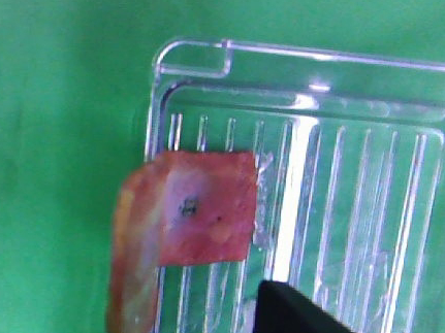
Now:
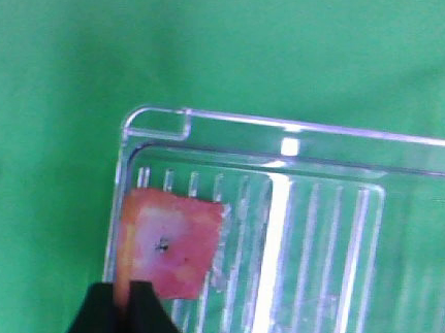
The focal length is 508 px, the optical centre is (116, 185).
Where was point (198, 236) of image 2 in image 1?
[237, 189]
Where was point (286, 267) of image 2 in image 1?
[334, 222]
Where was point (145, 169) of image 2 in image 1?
[177, 116]
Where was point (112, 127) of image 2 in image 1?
[139, 69]
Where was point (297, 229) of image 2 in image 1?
[348, 180]
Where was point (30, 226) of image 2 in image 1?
[54, 180]
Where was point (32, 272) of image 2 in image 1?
[57, 230]
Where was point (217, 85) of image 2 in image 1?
[259, 18]
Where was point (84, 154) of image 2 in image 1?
[110, 100]
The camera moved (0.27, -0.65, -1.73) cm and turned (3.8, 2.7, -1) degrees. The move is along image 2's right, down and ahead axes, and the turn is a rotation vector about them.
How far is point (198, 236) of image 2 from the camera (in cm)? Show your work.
Match in image 1: (237, 189)
Lens distortion: small
Without the rotation = (237, 189) rotated by (-3.8, -2.7, 1) degrees = (212, 224)
Disparity in x = 212 - 198 = 14 px
Pixels from centre = 212 - 116 = 96 px
Depth = (focal length × move right - pixels from centre × move ahead) / disparity = (508 × 0.27 - 96 × (-1.73)) / 14 = (137.16 - (-166.08)) / 14 = 303.24 / 14 = 21.7 cm
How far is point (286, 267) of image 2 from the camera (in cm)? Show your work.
Match in image 1: (334, 222)
Lens distortion: small
Without the rotation = (334, 222) rotated by (-3.8, -2.7, 1) degrees = (307, 259)
Disparity in x = 307 - 286 = 21 px
Pixels from centre = 307 - 116 = 191 px
Depth = (focal length × move right - pixels from centre × move ahead) / disparity = (508 × 0.27 - 191 × (-1.73)) / 21 = (137.16 - (-330.43)) / 21 = 467.59 / 21 = 22.3 cm
